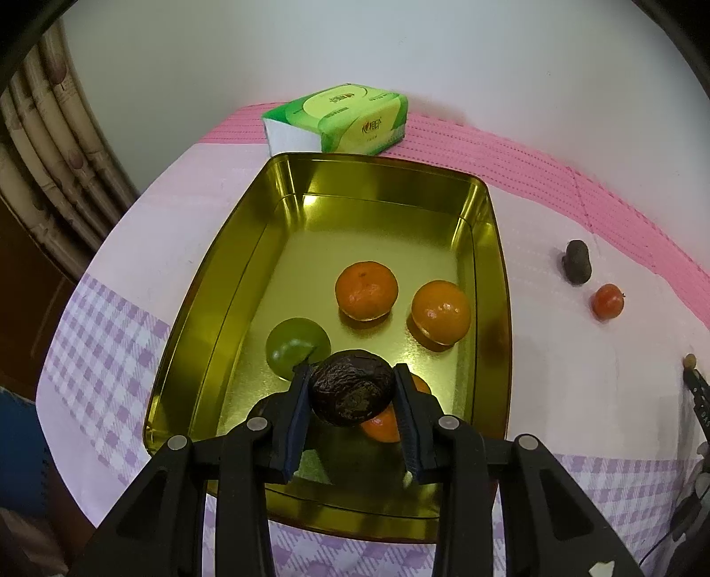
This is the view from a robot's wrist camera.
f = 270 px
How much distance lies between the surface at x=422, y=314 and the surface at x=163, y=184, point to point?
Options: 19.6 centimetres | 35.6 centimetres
35.6 centimetres
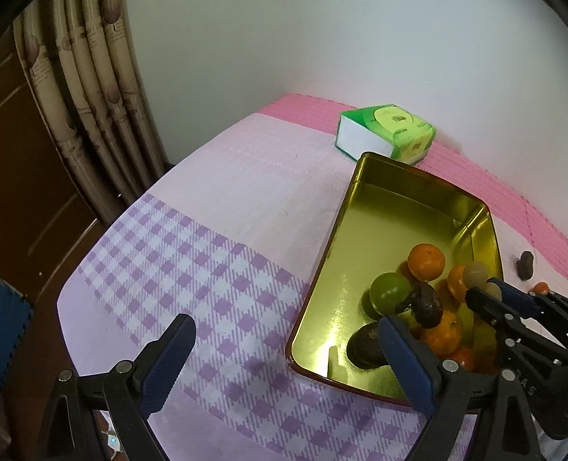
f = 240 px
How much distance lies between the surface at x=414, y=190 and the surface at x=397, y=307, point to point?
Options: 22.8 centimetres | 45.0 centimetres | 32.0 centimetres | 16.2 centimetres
16.2 centimetres
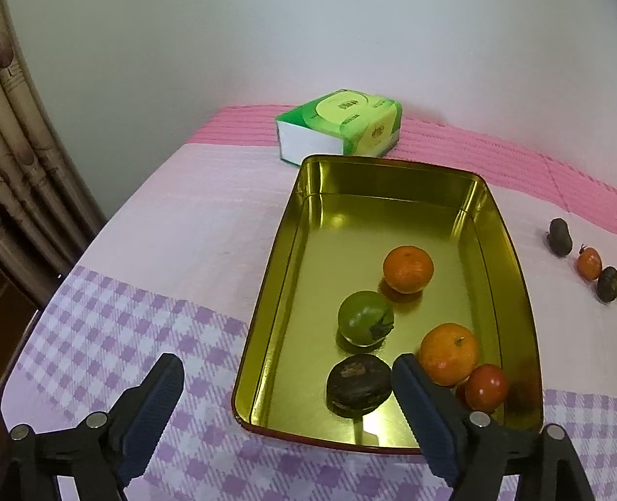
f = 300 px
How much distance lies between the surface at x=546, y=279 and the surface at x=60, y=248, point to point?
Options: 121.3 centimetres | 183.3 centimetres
121.3 centimetres
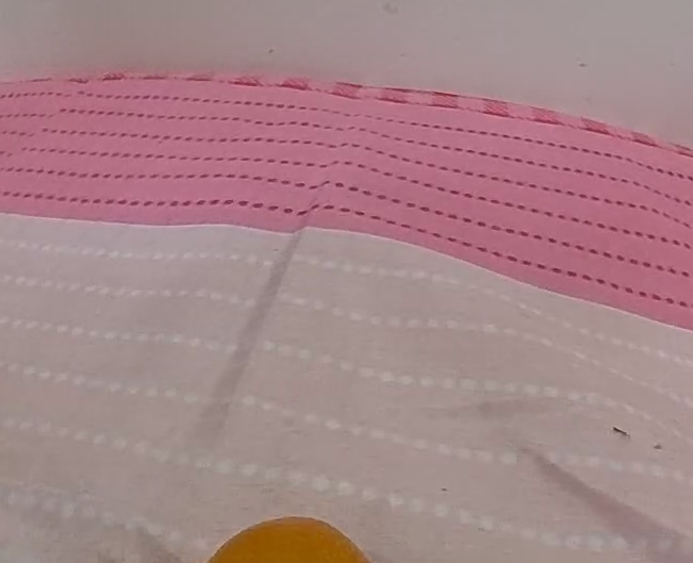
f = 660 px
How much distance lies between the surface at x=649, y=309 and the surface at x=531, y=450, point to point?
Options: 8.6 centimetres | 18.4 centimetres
8.6 centimetres
